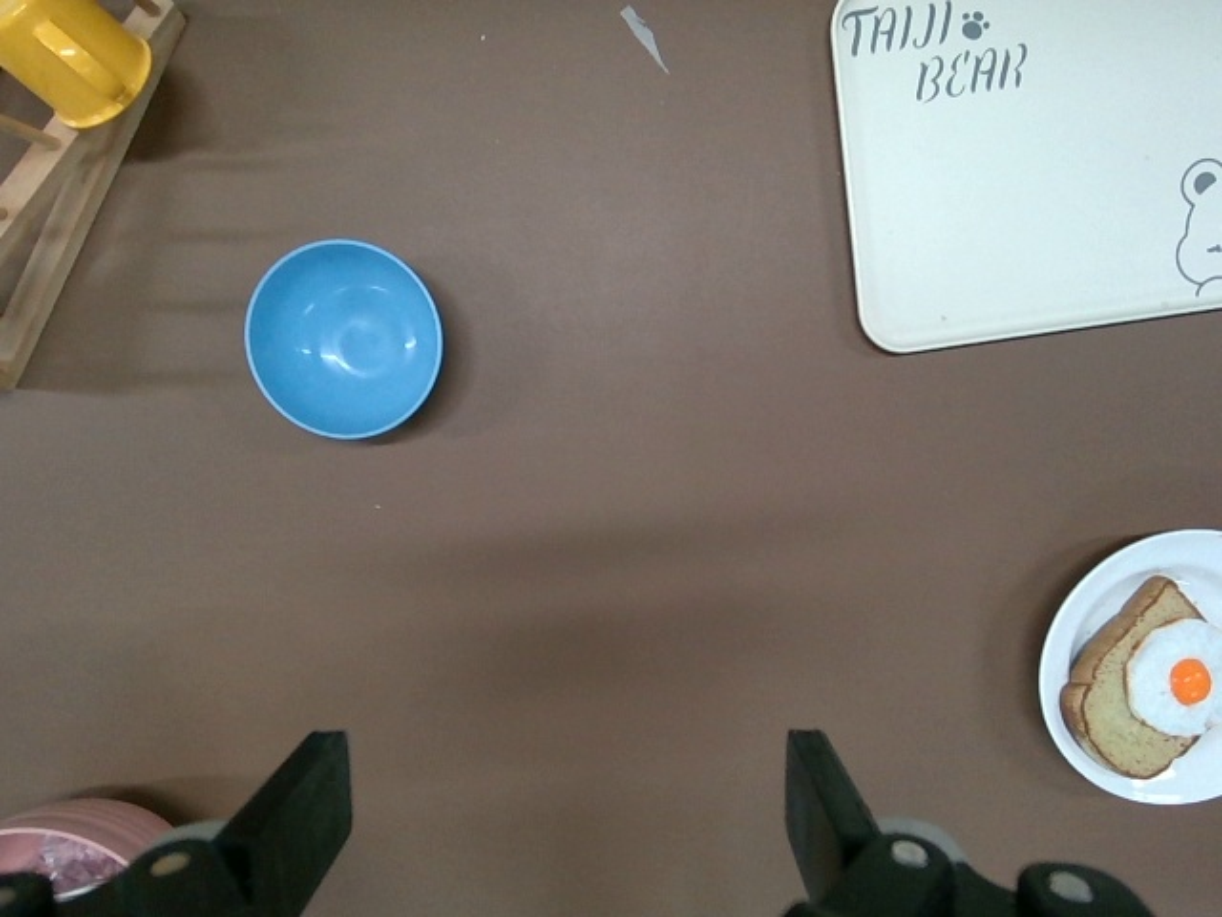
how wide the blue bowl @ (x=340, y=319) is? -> 13.6 cm
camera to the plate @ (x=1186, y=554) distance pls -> It's roughly 56.0 cm from the lens.
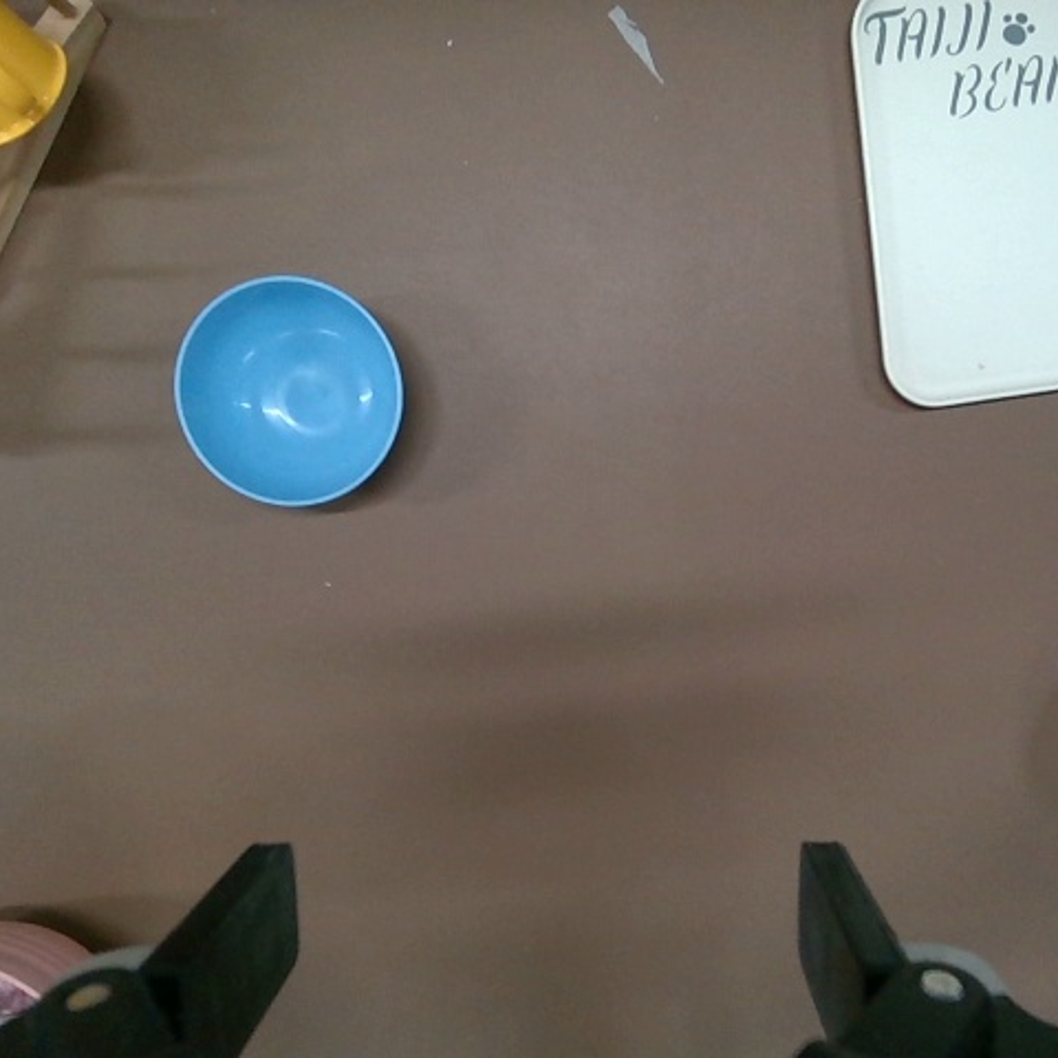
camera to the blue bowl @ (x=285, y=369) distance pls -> It's roughly 54.6 cm from the lens.
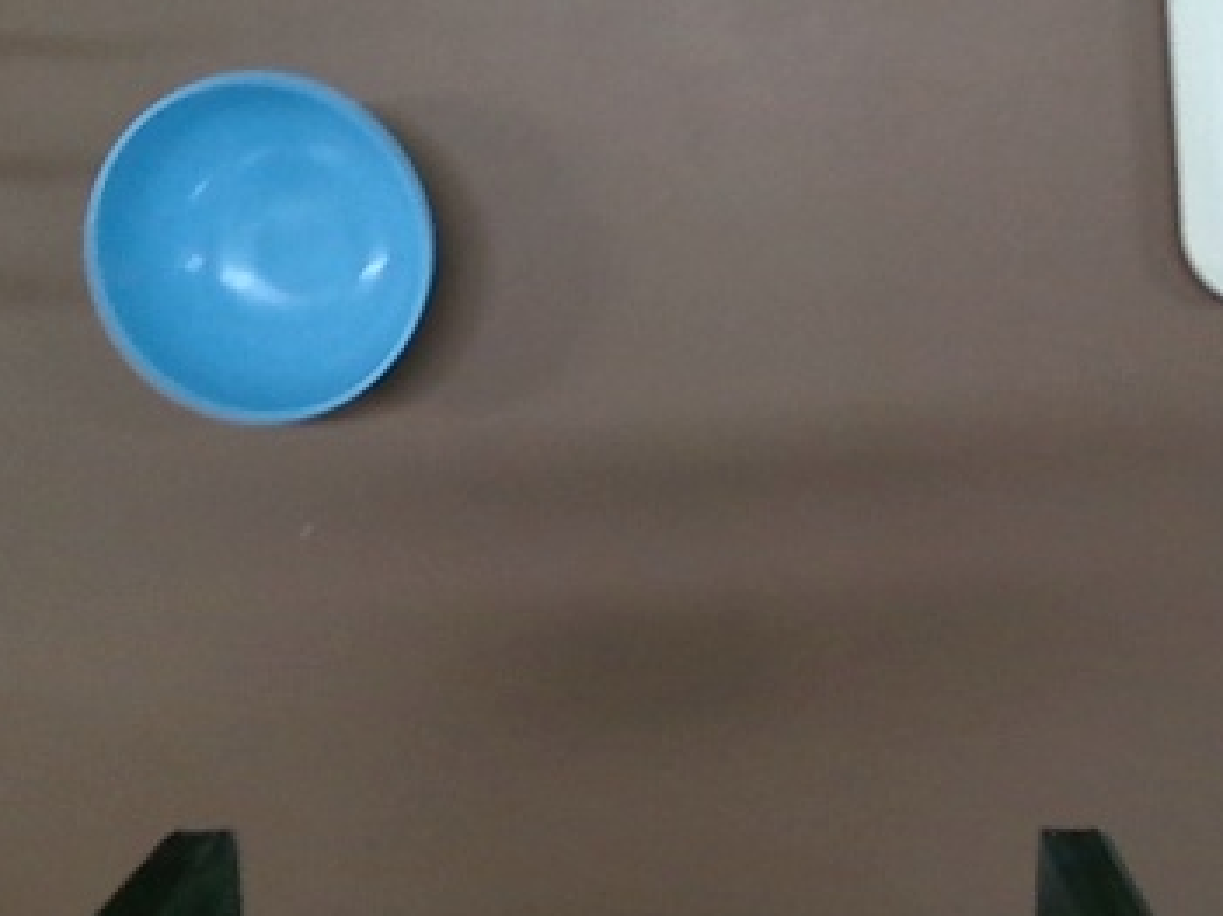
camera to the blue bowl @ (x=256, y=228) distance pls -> It's roughly 56.5 cm from the lens.
